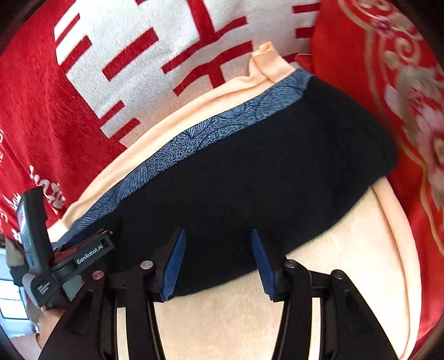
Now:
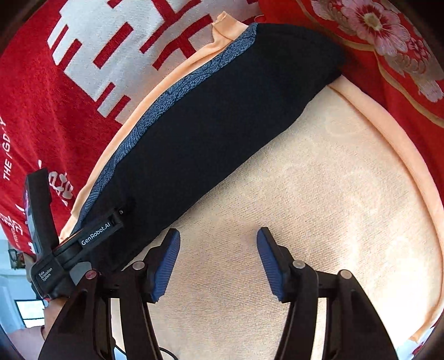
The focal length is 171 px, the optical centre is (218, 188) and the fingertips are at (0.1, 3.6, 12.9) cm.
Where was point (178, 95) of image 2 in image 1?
[202, 143]
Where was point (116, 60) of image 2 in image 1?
[130, 75]
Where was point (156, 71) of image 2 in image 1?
[175, 96]
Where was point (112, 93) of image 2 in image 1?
[120, 113]
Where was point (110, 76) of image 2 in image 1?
[120, 92]
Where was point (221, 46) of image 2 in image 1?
[256, 83]
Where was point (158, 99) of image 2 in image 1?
[176, 139]
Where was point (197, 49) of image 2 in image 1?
[228, 80]
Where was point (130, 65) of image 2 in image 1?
[146, 85]
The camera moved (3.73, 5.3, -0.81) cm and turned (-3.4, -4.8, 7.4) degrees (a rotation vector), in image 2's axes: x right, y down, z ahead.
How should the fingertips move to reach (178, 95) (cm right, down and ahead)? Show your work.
Match in image 1: (202, 143)
Lens distortion: too large to triangulate
Estimated depth ≈ 16.8 cm
Right of the camera ≈ -4.5 cm
Down from the camera ≈ -10.7 cm
Offset = (right, down, depth) - fingertips = (-4.5, -10.7, 16.8) - (0.1, 3.6, 12.9) = (-4.6, -14.3, 3.9) cm
If I closed now, would that point be between the fingertips? no
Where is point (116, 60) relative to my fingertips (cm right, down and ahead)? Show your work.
Match in image 1: (130, 75)
Lens distortion: too large to triangulate
Estimated depth ≈ 15.2 cm
Right of the camera ≈ -14.3 cm
Down from the camera ≈ -17.9 cm
Offset = (right, down, depth) - fingertips = (-14.3, -17.9, 15.2) - (0.1, 3.6, 12.9) = (-14.4, -21.5, 2.3) cm
If I closed now, would that point be between the fingertips? no
